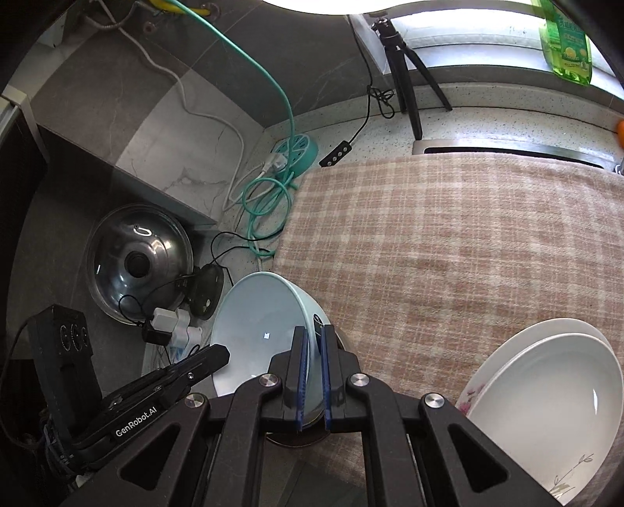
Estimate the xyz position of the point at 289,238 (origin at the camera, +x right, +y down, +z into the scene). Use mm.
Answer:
(-37, -51, 367)

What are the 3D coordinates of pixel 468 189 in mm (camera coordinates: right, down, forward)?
(186, -98, 234)

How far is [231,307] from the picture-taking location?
0.182m

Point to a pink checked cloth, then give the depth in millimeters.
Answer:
(449, 242), 233 millimeters

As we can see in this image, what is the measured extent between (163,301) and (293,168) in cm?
45.7

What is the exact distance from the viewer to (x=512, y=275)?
18.0 centimetres

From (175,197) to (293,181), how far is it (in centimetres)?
25.1

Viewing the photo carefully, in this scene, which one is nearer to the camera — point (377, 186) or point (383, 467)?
point (383, 467)

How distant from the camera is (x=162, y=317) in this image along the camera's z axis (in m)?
0.431

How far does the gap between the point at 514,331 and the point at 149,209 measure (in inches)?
29.13

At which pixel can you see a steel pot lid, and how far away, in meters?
(137, 265), 0.443 meters

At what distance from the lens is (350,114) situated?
429mm

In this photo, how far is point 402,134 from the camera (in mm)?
357

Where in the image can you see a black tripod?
(403,71)

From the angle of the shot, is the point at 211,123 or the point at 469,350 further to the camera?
the point at 211,123

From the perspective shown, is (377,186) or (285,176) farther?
(285,176)

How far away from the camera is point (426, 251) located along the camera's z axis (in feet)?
0.801

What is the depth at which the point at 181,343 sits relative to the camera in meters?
0.458

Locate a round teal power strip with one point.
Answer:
(296, 152)

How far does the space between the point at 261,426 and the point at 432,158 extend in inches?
13.54

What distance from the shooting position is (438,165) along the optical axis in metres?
0.267
